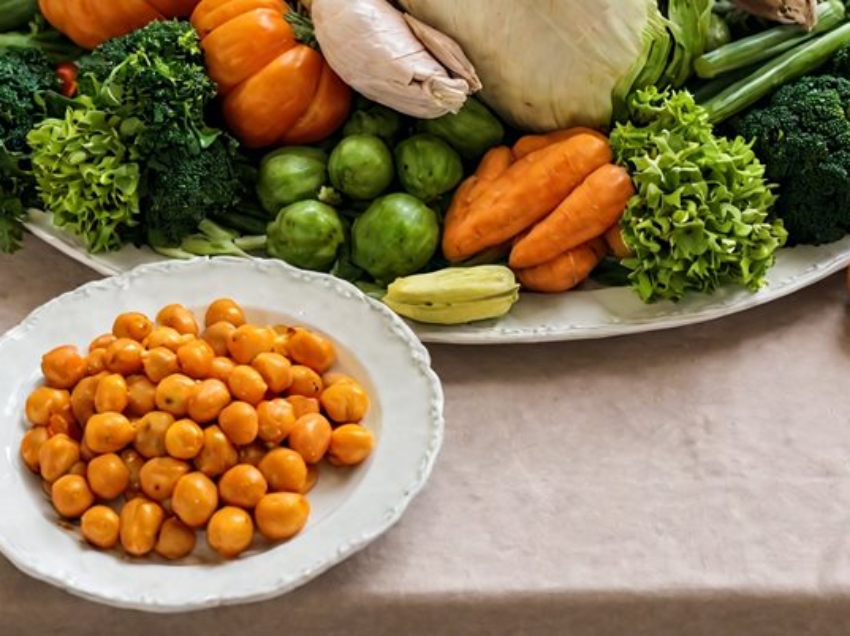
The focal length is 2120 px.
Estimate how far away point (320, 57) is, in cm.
191.2
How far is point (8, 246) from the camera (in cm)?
188.5
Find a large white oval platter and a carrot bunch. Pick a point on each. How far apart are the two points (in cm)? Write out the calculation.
Large white oval platter: at (589, 302), depth ≈ 182.5 cm
Carrot bunch: at (543, 208), depth ≈ 184.1 cm
Difference across the image ≈ 9.0 cm
Depth difference = 184.1 − 182.5 = 1.6 cm
Straight-line distance = √(difference across the image² + depth difference²) = √(9.0² + 1.6²) = 9.1 cm
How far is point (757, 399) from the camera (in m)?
1.770
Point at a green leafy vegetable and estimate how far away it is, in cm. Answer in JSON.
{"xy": [690, 201], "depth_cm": 179.5}
